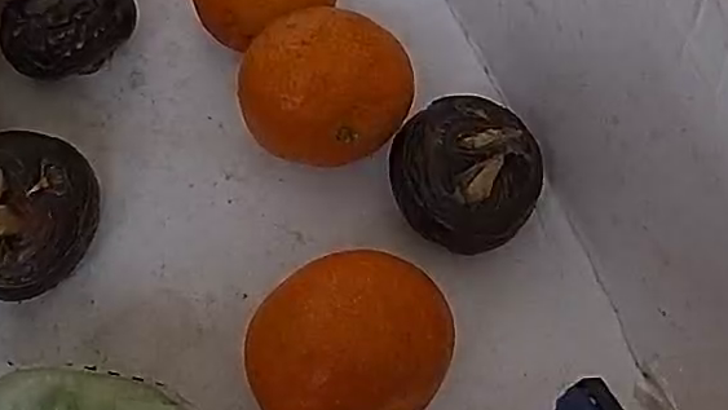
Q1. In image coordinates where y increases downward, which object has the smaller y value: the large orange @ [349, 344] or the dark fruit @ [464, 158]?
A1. The dark fruit

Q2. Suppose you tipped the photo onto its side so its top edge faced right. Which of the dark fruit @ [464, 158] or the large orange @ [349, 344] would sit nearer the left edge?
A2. The large orange

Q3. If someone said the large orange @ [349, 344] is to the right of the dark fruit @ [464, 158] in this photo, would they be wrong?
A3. Yes

